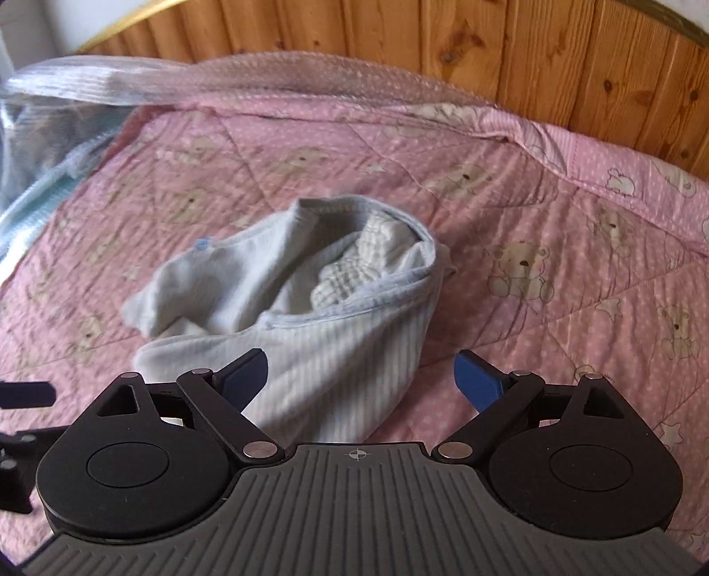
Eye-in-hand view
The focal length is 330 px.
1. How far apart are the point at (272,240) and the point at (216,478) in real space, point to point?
About 19.6 cm
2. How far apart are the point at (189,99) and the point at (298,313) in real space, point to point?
About 37.4 cm
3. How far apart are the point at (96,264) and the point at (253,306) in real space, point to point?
About 25.2 cm
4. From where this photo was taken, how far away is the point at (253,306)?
About 22.1 cm
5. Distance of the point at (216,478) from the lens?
About 4.6 cm
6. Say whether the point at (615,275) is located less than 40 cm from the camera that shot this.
Yes
